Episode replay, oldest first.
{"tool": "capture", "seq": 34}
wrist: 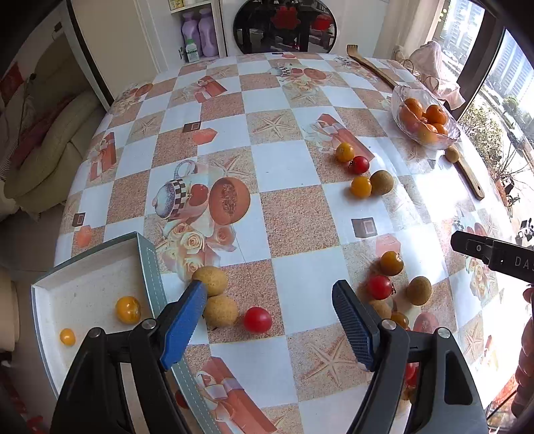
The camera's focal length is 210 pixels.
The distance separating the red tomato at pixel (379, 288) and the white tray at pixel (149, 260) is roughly 7.7 inches.
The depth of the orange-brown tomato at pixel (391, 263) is 6.0 inches.
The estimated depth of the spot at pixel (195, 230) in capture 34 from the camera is 7.3 inches.
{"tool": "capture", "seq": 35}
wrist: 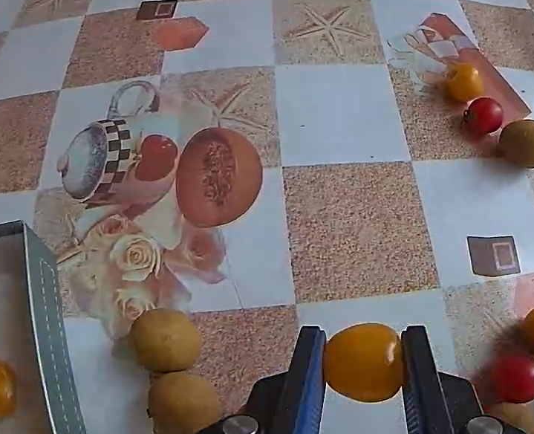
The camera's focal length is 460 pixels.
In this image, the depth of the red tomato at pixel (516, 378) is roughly 6.0 inches.
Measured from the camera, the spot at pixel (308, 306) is 7.4 inches away.
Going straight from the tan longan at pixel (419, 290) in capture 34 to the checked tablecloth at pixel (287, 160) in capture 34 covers 7.3 inches.
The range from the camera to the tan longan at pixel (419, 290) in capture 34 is 5.5 inches.
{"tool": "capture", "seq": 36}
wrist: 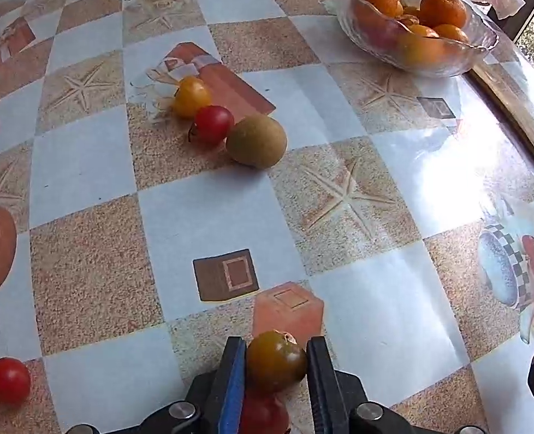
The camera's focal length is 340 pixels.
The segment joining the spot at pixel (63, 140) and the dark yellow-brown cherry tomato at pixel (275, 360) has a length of 6.6 inches.
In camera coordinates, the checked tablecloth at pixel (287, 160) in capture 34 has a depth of 8.4 inches.
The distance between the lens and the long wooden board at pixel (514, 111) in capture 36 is 7.9 inches.
